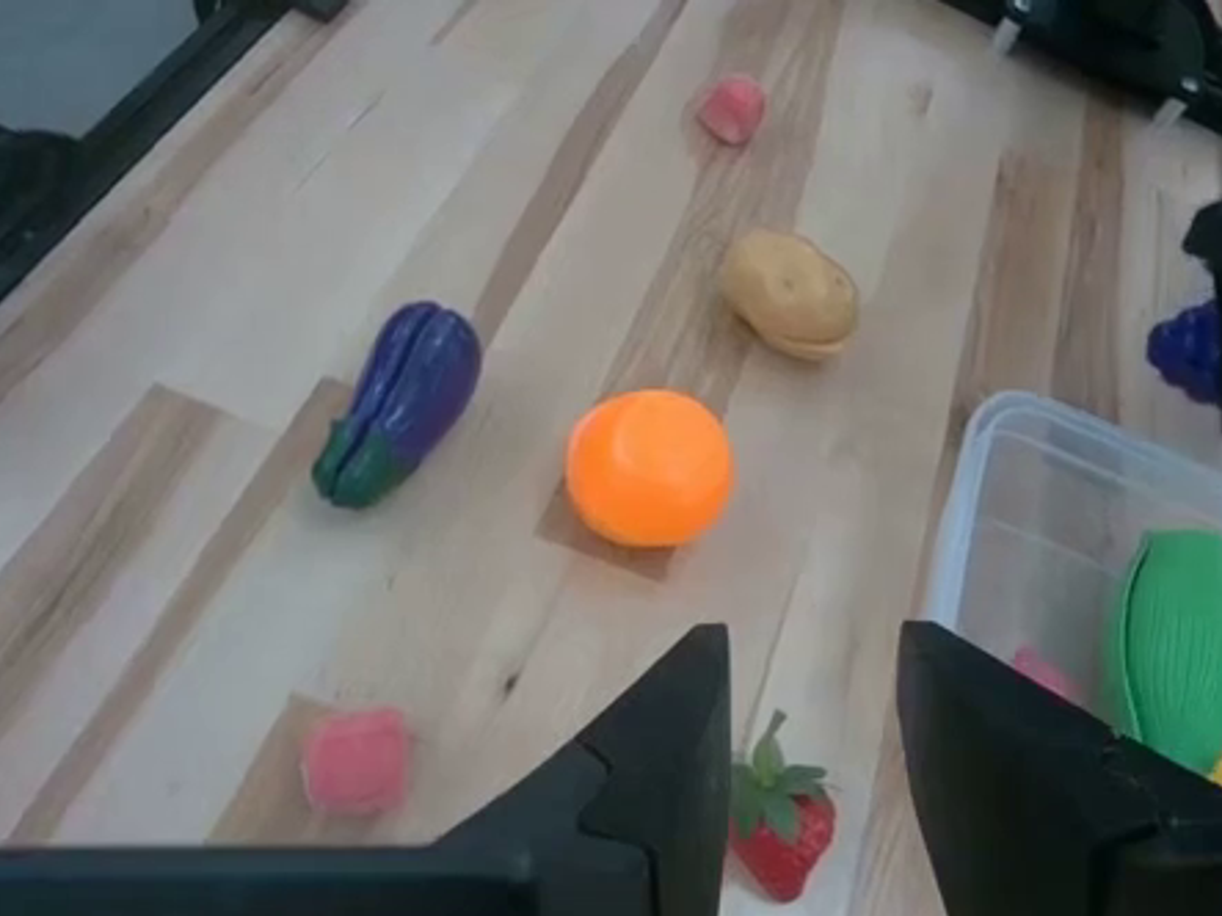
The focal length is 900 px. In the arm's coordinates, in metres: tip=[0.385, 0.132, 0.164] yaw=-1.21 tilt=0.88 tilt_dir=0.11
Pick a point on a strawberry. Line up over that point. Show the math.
Strawberry: pixel (782, 831)
Spot straight below the gripper: (593, 837)
Error right in the image ≈ 0.048 m
Error up in the image ≈ 0.000 m
Image right, in the arm's axes = (cos(yaw), sin(yaw)) = (cos(-1.21), sin(-1.21)) = (0.353, -0.936)
Image up, in the arm's axes = (-sin(yaw), cos(yaw)) = (0.936, 0.353)
Move = error right × image right + error up × image up = 0.048 × (0.353, -0.936) + 0.000 × (0.936, 0.353) = (0.017, -0.045) m
New position = tip + move = (0.385, 0.132) + (0.017, -0.045) = (0.402, 0.087) m
Distance to move = √(0.017² + (-0.045)²) = 0.048 m
Lined up already (within 0.02 m)? 0.048 ≥ 0.02, so no
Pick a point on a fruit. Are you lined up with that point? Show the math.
Fruit: pixel (1190, 343)
Spot straight below the gripper: (593, 837)
Error right in the image ≈ 0.241 m
Error up in the image ≈ 0.209 m
Image right, in the arm's axes = (cos(yaw), sin(yaw)) = (cos(-1.21), sin(-1.21)) = (0.353, -0.936)
Image up, in the arm's axes = (-sin(yaw), cos(yaw)) = (0.936, 0.353)
Move = error right × image right + error up × image up = 0.241 × (0.353, -0.936) + 0.209 × (0.936, 0.353) = (0.281, -0.152) m
New position = tip + move = (0.385, 0.132) + (0.281, -0.152) = (0.666, -0.020) m
Distance to move = √(0.281² + (-0.152)²) = 0.319 m
Lined up (within 0.02 m)? 0.319 ≥ 0.02, so no
